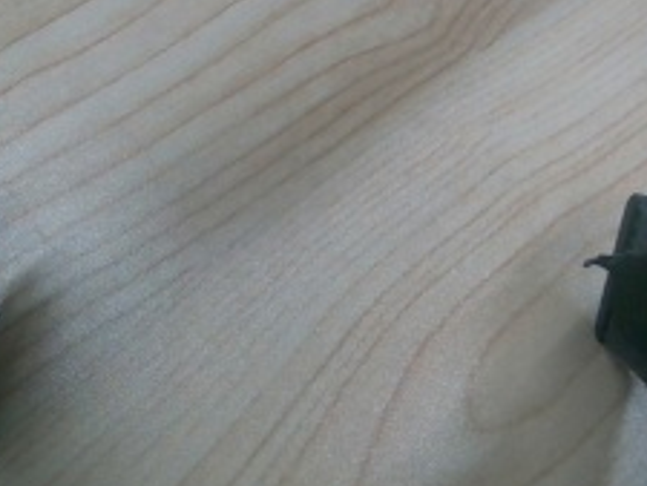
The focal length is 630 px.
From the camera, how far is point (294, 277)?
11.3cm

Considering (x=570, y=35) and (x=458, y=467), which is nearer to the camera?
(x=458, y=467)

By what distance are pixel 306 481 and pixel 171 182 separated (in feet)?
0.190

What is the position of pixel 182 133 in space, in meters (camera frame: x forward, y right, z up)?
(0.120, -0.028, 0.021)

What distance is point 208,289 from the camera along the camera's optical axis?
4.34 inches

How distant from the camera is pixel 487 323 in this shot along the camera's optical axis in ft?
0.376

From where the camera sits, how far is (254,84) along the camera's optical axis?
125mm

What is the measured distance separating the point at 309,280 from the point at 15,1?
0.283 ft

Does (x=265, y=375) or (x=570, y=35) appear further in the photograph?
(x=570, y=35)

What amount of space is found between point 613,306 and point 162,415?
0.074 metres

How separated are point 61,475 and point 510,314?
81 millimetres

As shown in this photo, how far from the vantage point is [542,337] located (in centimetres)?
11.5

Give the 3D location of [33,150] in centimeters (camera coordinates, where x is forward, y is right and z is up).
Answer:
(11.5, -5.6, 1.8)

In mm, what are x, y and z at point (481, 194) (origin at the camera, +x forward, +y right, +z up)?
(123, 30, 9)

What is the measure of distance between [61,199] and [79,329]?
2.5 cm

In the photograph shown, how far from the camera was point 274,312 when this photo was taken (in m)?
0.110

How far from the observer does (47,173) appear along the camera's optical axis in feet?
0.373

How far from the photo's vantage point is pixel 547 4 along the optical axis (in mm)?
138

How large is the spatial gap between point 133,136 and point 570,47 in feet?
0.300

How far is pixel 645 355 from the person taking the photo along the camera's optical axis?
9.1cm
